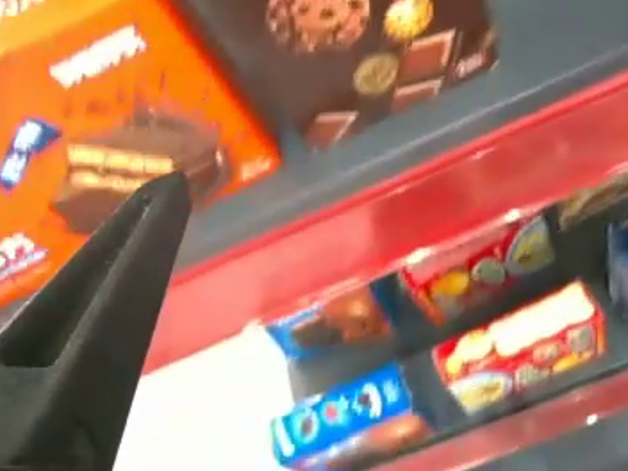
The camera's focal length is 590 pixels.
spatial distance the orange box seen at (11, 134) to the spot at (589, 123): 8.4 inches
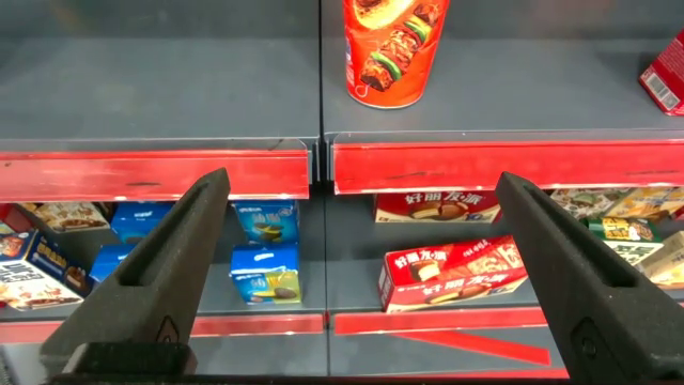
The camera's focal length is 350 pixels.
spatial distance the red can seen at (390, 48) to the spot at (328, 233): 18.0 inches
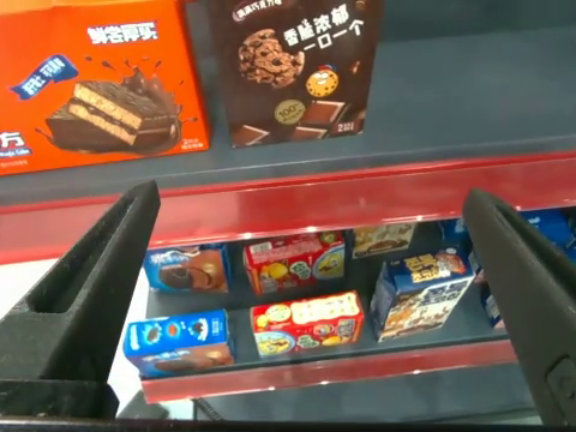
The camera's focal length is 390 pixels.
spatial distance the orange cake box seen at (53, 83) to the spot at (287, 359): 18.6 inches
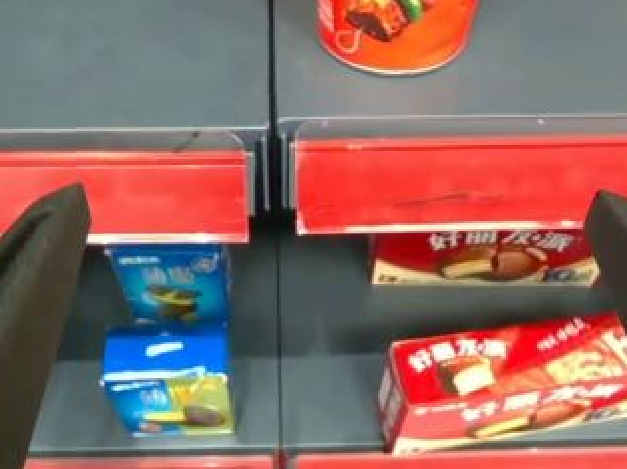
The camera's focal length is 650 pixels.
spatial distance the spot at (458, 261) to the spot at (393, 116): 15.3 inches
